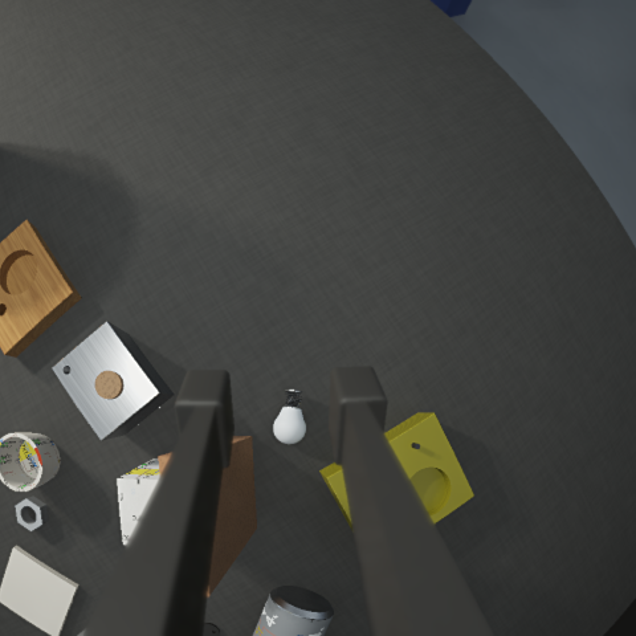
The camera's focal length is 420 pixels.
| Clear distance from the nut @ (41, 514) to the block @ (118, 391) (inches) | 4.0 |
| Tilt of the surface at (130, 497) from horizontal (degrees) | 0 |
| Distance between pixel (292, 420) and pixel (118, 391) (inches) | 5.1 |
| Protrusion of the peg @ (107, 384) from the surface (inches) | 0.3 |
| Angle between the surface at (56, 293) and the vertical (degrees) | 89 |
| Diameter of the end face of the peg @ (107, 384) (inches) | 0.8 |
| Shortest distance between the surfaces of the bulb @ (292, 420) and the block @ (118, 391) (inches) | 3.3 |
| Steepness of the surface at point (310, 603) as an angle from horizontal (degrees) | 90 |
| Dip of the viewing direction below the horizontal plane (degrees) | 75 |
